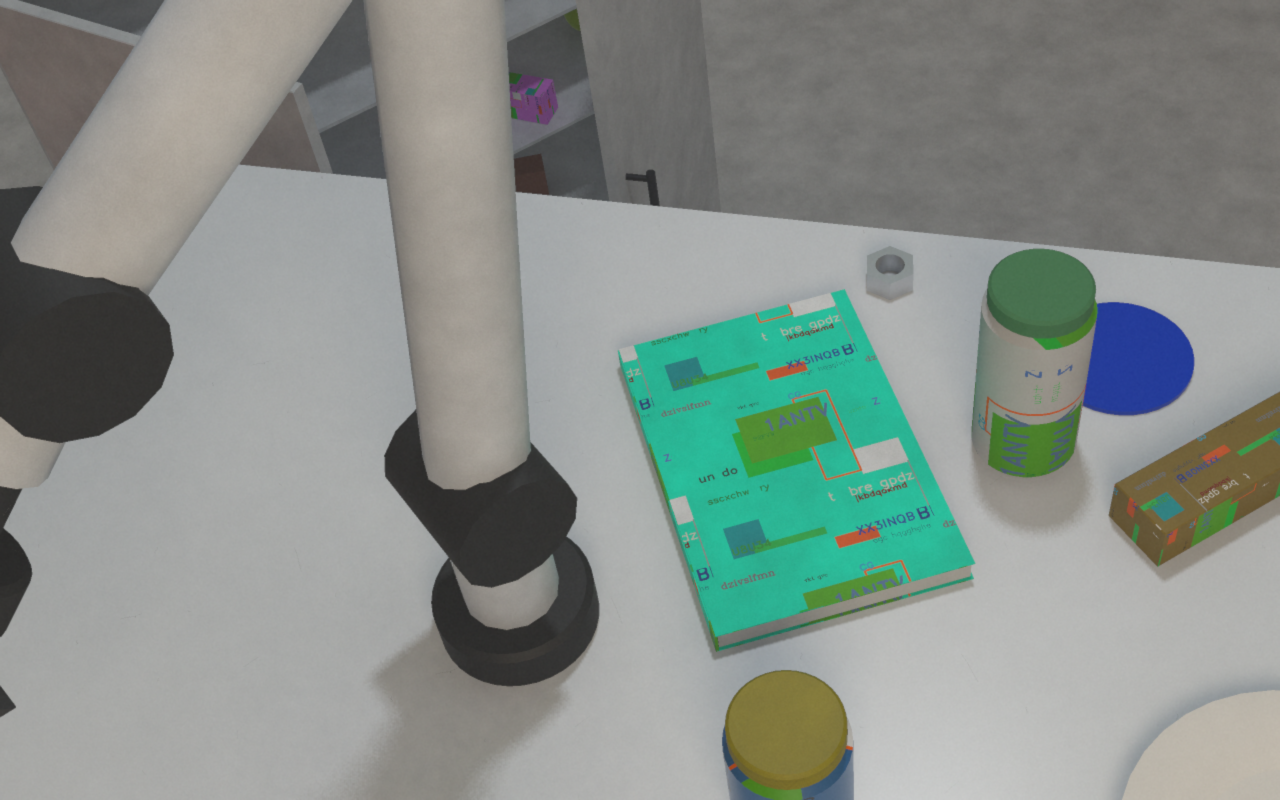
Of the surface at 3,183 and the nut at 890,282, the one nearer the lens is the nut at 890,282.
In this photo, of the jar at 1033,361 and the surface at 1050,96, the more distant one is the surface at 1050,96.
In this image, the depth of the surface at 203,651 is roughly 102.2 centimetres.
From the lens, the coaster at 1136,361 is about 108.3 centimetres away.
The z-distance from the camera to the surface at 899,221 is 244.4 centimetres.
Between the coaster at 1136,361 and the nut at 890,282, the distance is 17.3 centimetres.
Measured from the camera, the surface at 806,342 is 110.6 centimetres away.
